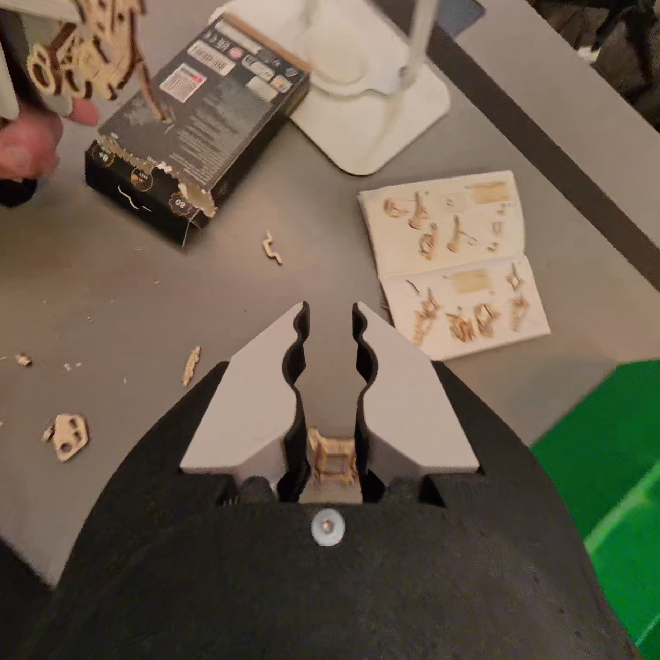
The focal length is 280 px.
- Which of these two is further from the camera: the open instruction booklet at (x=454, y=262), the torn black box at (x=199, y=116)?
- I think the open instruction booklet.
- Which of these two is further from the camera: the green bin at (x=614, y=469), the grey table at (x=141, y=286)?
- I think the grey table.
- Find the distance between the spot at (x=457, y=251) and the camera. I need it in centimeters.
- It's 28.2 cm away.
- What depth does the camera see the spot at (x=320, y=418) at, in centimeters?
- Close to 23.9 cm.
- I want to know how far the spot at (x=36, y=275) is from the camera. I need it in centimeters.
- 22.5 cm or so.
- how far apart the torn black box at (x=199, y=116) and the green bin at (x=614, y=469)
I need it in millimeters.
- Roughly 403 mm.
